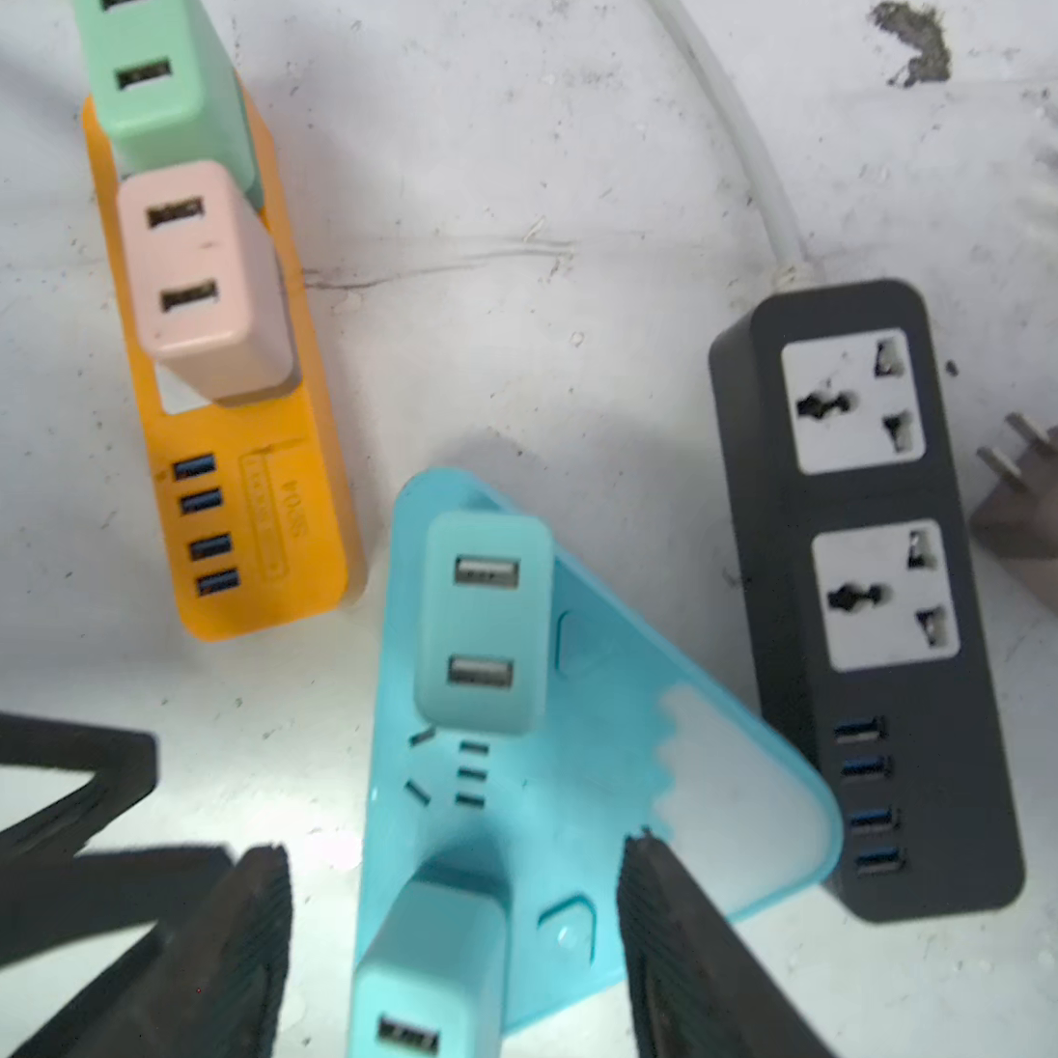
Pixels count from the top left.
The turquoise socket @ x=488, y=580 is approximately 2.5 centimetres in width.
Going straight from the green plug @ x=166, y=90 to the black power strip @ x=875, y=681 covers 22.0 centimetres.
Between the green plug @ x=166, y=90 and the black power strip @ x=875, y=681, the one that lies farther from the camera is the black power strip.
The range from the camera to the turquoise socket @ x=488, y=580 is 12.7 centimetres.
